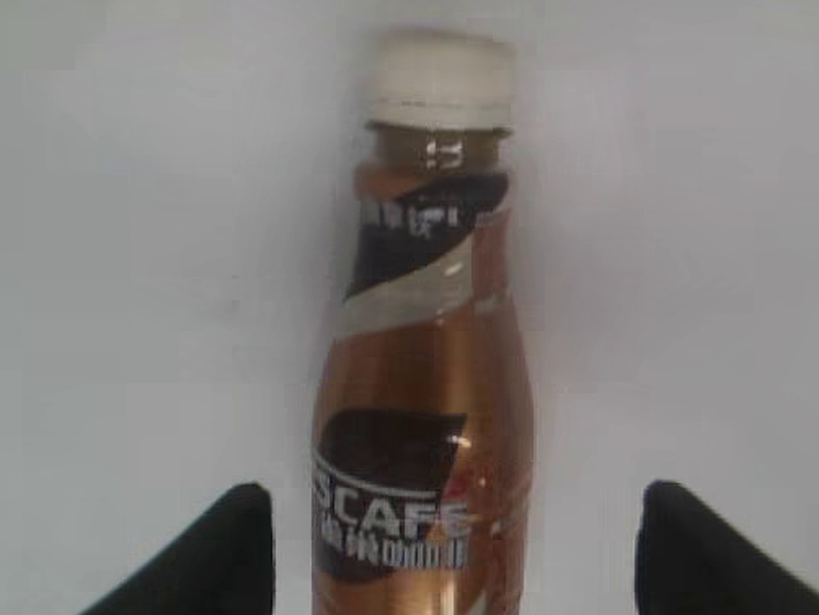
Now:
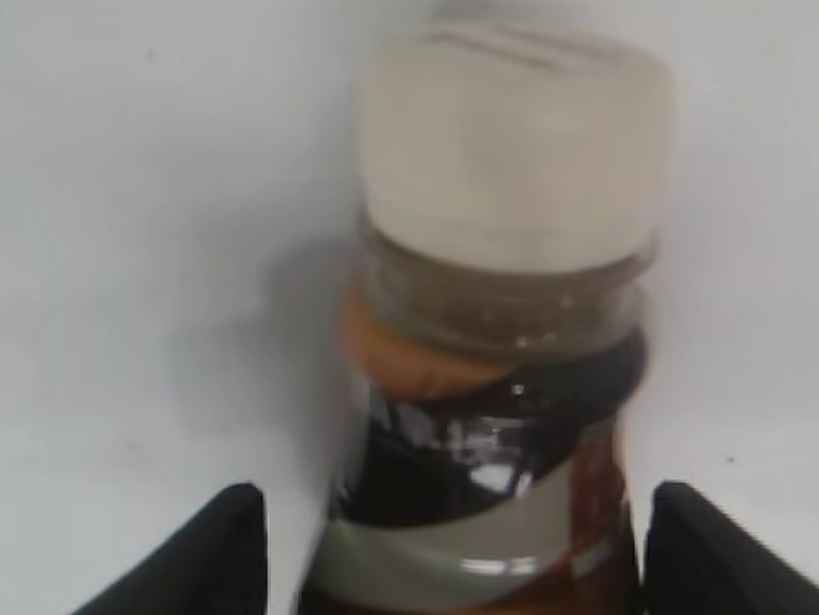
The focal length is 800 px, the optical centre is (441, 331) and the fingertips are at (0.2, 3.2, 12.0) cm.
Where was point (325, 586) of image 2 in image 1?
[339, 334]
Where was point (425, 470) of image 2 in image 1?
[397, 241]
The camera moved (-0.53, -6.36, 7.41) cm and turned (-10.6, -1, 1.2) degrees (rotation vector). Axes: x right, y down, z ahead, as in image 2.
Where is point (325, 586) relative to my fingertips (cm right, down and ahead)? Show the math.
Same point in image 1: (339, 334)
Lens distortion: small
Without the rotation = (339, 334) rotated by (10.6, 1, -1.2) degrees = (350, 187)
Disparity in y = 187 − 586 = -399 px
Pixels from centre = 187 − 331 = -144 px
Depth = (focal length × move down − pixels from centre × move ahead) / disparity = (800 × (-6.36) − (-144) × 7.41) / (-399) = (-5088 − (-1067.04)) / (-399) = -4020.96 / (-399) = 10.1 cm
Right of the camera = (x − centre x) × depth / focal length = (325 − 441) × 10.1 / 800 = -1.5 cm
Down from the camera = (y − centre y) × depth / focal length = (586 − 331) × 10.1 / 800 = 3.2 cm
Offset = (right, down, depth) − fingertips = (-1.5, 3.2, 10.1) − (0.2, 3.2, 12.0) = (-1.7, 0.0, -1.9) cm
If I closed now, would that point be between the fingertips? yes
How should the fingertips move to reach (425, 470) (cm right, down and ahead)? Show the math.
Same point in image 1: (397, 241)
Lens distortion: small
Without the rotation = (397, 241) rotated by (10.6, 1, -1.2) degrees = (406, 87)
Disparity in y = 87 − 470 = -383 px
Pixels from centre = 87 − 331 = -244 px
Depth = (focal length × move down − pixels from centre × move ahead) / disparity = (800 × (-6.36) − (-244) × 7.41) / (-383) = (-5088 − (-1808.04)) / (-383) = -3279.96 / (-383) = 8.6 cm
Right of the camera = (x − centre x) × depth / focal length = (425 − 441) × 8.6 / 800 = -0.2 cm
Down from the camera = (y − centre y) × depth / focal length = (470 − 331) × 8.6 / 800 = 1.5 cm
Offset = (right, down, depth) − fingertips = (-0.2, 1.5, 8.6) − (0.2, 3.2, 12.0) = (-0.4, -1.7, -3.4) cm
If I closed now, would that point be between the fingertips? no
